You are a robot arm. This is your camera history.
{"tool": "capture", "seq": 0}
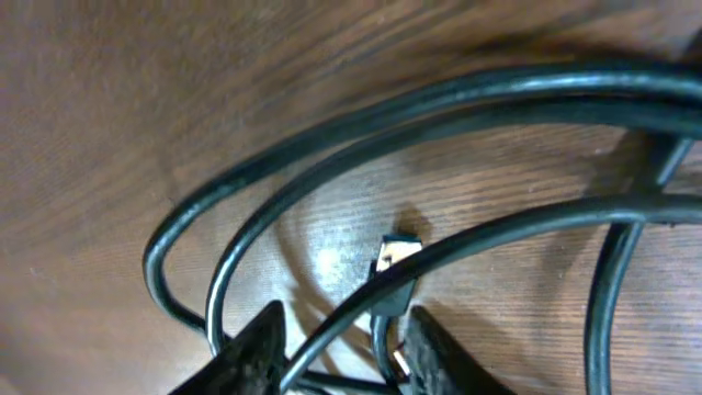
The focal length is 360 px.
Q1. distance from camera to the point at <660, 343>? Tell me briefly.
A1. It's roughly 3.8 in from the lens.

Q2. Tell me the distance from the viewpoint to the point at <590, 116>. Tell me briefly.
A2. The depth is 2.9 in.

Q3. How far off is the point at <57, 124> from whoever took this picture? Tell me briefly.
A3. 6.9 in or so.

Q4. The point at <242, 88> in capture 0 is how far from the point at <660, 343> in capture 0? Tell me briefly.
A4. approx 5.7 in

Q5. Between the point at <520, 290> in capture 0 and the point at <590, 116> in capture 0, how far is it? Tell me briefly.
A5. That's roughly 2.2 in.

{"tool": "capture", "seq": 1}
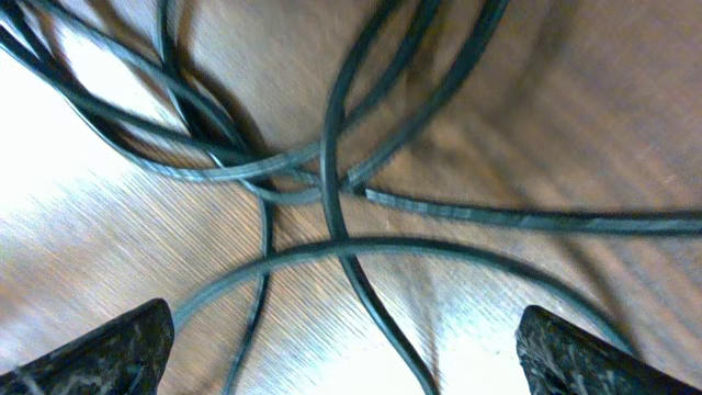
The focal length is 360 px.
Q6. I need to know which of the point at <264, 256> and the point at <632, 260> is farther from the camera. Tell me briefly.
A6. That would be the point at <264, 256>.

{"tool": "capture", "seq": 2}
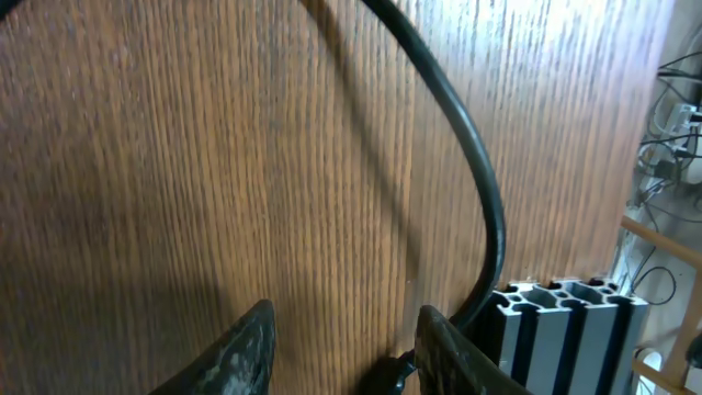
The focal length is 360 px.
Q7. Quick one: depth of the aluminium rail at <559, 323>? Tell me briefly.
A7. The depth is 5.2 in.

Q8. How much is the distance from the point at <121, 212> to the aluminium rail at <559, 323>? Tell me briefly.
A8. About 6.3 in.

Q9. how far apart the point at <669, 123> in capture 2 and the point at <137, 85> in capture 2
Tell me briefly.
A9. Around 55.2 in.

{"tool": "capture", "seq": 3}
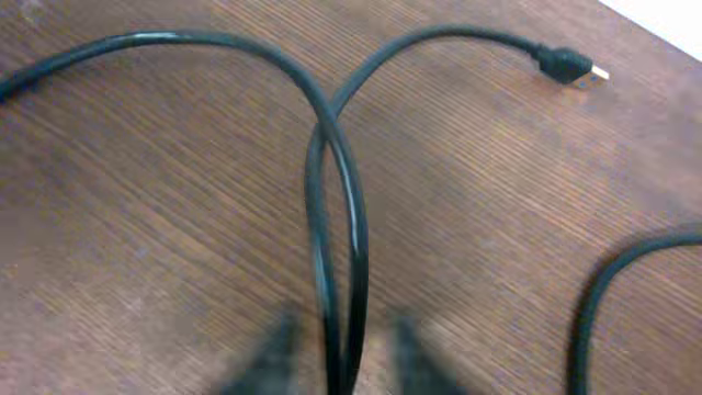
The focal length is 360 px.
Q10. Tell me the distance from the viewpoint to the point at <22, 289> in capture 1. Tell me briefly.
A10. It's 7.5 in away.

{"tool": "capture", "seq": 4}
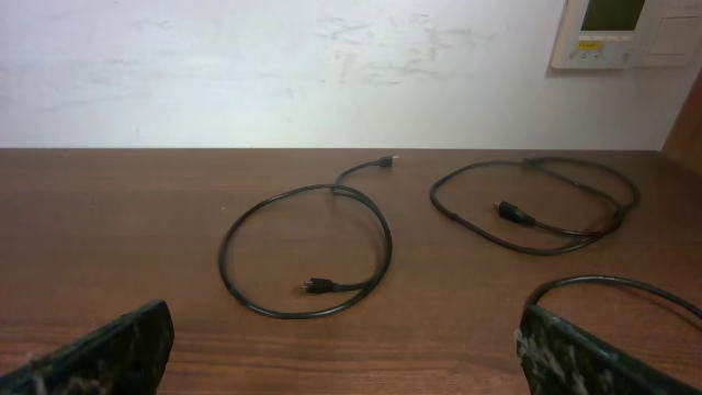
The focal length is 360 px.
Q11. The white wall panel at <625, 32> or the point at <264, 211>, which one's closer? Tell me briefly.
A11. The point at <264, 211> is the nearer one.

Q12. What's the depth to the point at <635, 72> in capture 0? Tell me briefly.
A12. Depth: 2.6 in.

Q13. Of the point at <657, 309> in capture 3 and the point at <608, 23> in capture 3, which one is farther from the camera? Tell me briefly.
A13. The point at <608, 23> in capture 3 is further.

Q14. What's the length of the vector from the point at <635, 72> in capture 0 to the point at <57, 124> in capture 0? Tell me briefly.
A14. Best guess: 9.0 in.

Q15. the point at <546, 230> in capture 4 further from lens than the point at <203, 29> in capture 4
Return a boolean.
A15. False

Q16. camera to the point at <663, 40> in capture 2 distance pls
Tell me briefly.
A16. It's 5.0 in away.

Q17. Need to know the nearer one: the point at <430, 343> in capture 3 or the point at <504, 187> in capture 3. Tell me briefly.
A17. The point at <430, 343> in capture 3 is in front.

